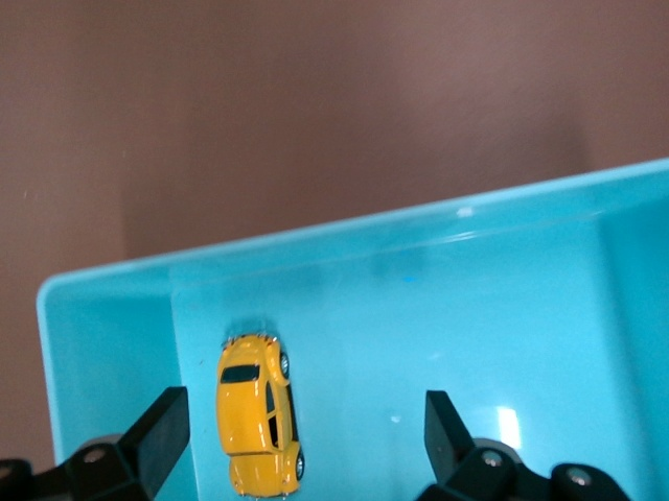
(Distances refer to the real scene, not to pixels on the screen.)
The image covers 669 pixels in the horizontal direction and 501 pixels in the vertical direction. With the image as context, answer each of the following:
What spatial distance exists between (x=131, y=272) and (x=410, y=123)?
194mm

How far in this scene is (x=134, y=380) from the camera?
250 millimetres

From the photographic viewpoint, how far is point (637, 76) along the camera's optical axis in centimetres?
24.5

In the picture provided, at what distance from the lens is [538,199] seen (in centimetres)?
19.1

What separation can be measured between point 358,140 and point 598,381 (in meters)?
0.21

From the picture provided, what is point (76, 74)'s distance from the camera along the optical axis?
0.32 metres

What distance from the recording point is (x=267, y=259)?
24.5 centimetres

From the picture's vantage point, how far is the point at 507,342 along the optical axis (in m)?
0.25

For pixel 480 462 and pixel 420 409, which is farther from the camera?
pixel 420 409

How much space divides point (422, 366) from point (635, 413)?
0.406 ft

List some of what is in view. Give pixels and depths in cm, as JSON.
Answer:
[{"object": "yellow beetle car", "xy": [257, 413], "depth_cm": 24.9}]

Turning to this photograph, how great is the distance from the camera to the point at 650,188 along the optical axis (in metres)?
0.18

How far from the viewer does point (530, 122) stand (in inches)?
10.07

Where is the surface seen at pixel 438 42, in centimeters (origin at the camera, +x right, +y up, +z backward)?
(6.8, 14.1, -26.8)

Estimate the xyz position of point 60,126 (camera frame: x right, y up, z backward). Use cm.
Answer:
(-22.5, 10.2, -32.5)

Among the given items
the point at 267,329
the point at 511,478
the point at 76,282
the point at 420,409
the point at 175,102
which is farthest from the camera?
the point at 175,102

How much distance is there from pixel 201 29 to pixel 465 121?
0.681 feet
